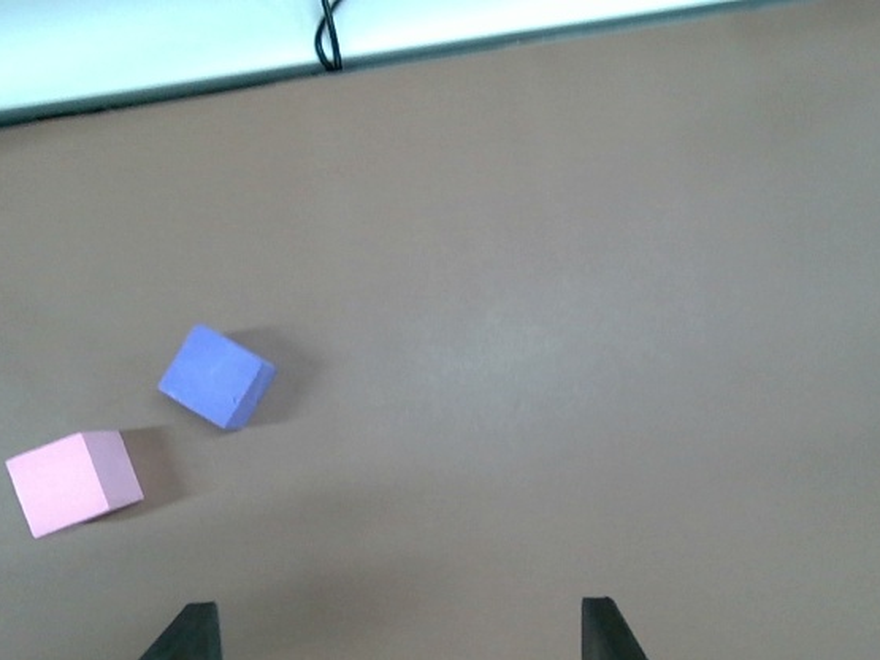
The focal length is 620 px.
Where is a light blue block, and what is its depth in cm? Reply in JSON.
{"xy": [216, 376], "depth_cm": 46.1}
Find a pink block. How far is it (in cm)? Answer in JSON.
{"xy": [80, 476], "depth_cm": 45.0}
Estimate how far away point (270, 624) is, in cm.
51.2
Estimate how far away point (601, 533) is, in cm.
53.0
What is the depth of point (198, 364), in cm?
46.0
